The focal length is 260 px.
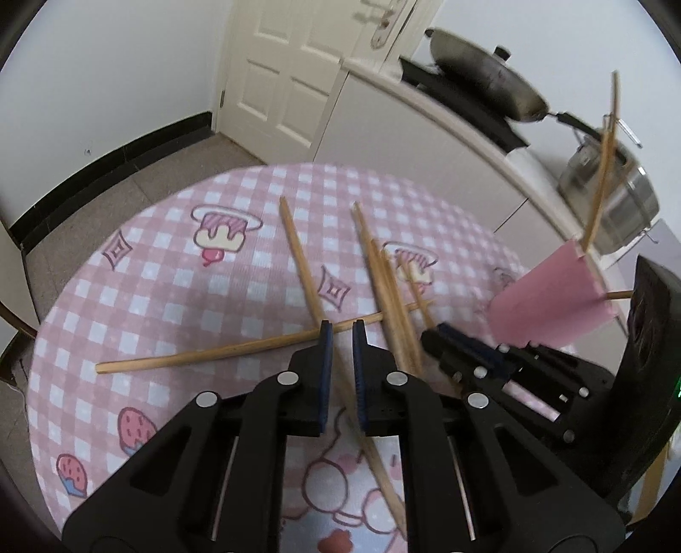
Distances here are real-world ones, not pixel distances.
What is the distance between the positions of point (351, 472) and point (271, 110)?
133.1 centimetres

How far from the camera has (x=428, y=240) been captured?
0.241 metres

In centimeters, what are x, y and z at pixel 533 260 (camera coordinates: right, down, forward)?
(35.2, -0.4, 39.2)

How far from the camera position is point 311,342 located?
0.148 metres

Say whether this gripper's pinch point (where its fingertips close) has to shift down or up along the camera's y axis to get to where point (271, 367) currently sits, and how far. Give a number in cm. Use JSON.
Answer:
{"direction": "down", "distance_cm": 2.2}

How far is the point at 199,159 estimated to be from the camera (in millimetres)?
1163

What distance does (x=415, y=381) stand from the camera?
0.076m

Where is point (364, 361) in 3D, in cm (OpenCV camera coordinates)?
(0.8, 3.6, 9.0)

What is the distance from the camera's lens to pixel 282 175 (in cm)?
22.2

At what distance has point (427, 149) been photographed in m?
0.396

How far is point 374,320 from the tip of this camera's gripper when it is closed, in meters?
0.046

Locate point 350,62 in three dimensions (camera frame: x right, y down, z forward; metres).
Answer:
(0.015, -0.350, 0.364)

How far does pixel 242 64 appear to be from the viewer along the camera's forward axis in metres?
0.972

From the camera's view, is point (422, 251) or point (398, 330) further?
point (422, 251)

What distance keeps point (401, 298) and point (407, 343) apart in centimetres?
3.3

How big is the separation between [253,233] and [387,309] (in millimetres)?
106

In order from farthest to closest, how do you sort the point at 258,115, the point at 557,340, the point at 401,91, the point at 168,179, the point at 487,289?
the point at 258,115, the point at 168,179, the point at 401,91, the point at 487,289, the point at 557,340

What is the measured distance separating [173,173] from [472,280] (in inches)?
52.65

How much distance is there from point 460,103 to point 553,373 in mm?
433

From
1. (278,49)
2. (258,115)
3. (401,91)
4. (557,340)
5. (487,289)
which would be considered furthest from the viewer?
(258,115)

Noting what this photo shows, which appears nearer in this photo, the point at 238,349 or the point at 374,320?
the point at 238,349

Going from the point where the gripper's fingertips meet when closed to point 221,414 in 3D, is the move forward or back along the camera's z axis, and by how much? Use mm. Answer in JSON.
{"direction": "back", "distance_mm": 67}

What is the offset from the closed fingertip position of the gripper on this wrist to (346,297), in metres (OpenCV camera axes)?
(0.003, -0.012, 0.044)

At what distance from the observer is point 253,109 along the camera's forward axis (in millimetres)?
1126

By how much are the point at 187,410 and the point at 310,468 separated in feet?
0.275

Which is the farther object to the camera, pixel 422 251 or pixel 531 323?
pixel 422 251

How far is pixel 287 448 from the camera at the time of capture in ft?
0.354
